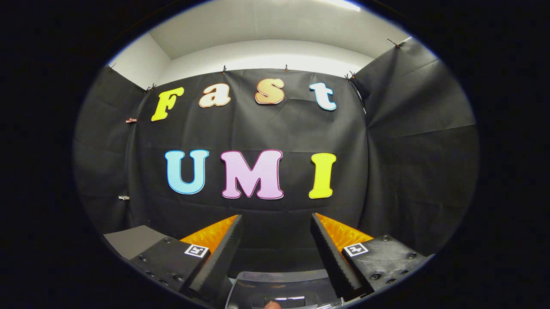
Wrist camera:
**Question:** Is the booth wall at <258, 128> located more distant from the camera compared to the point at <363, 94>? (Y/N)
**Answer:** N

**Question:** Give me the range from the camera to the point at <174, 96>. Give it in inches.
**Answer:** About 24 inches

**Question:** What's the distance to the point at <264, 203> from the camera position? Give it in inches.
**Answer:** About 25 inches

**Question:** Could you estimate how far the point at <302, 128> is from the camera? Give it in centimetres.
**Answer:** About 70 centimetres

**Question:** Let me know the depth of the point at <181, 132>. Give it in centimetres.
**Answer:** About 61 centimetres

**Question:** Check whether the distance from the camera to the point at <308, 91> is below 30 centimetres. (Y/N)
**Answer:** N

